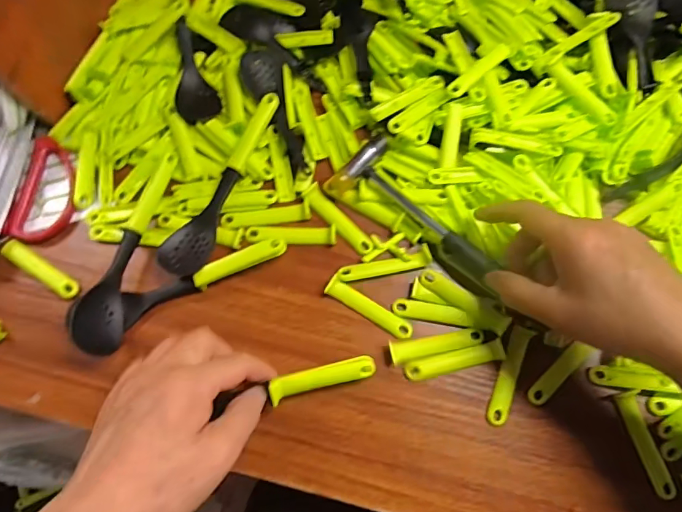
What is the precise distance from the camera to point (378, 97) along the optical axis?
39.8 cm

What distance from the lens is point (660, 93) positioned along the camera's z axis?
14.96 inches

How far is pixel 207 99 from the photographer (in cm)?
41.0

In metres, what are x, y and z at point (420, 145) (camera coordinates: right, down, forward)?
(0.070, -0.097, 0.390)

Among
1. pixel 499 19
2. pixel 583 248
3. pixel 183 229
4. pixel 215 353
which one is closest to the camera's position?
pixel 583 248

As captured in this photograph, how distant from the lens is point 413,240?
36.9cm

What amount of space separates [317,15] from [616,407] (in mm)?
425

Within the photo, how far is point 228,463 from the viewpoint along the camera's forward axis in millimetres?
263

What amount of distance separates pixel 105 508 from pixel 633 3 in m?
0.53

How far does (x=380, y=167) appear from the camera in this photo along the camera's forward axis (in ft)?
1.28

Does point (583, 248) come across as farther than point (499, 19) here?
No

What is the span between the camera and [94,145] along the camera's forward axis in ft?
1.31

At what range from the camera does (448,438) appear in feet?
1.06

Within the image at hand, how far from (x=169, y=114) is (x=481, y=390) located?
1.158ft

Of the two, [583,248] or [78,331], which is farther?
[78,331]

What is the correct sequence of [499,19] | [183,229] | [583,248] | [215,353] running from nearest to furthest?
[583,248]
[215,353]
[183,229]
[499,19]

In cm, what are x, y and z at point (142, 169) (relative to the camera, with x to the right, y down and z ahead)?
(-17.4, -7.6, 39.1)

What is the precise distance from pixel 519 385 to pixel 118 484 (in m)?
0.27

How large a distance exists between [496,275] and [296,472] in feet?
0.67

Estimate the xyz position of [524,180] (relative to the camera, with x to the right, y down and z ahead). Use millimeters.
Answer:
(152, -63, 364)

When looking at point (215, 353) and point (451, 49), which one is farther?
point (451, 49)

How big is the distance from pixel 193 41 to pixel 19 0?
0.13m

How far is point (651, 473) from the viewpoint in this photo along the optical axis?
31.6 cm
